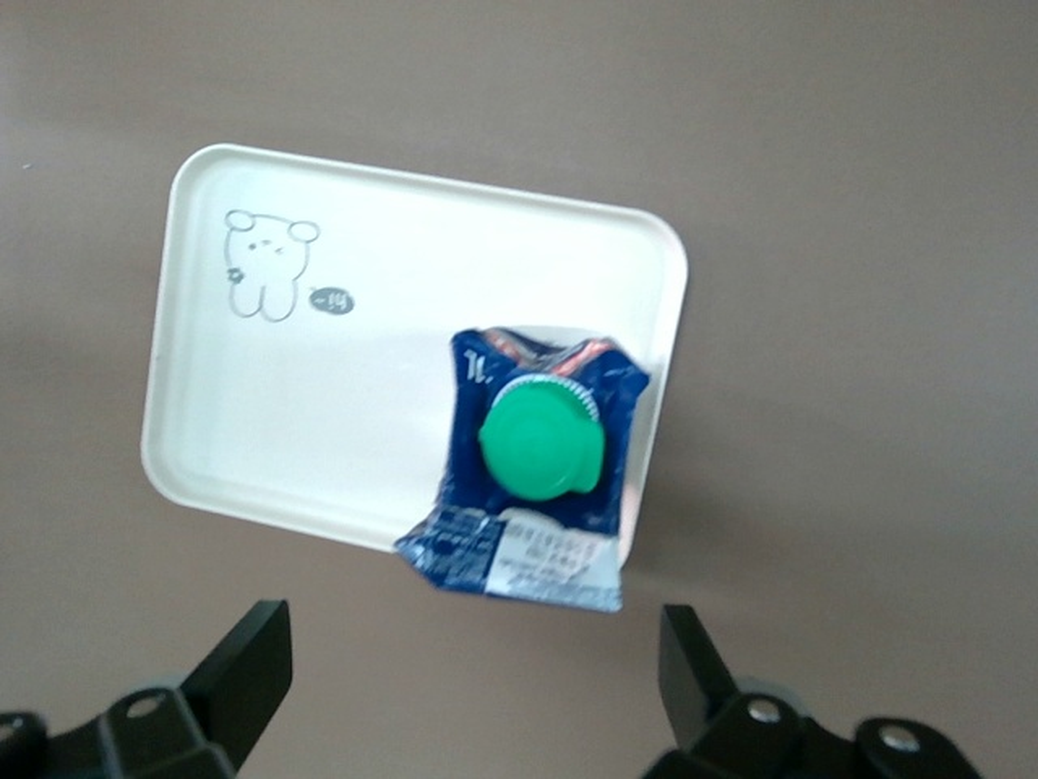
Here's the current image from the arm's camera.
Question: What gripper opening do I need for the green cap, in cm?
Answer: 3.3

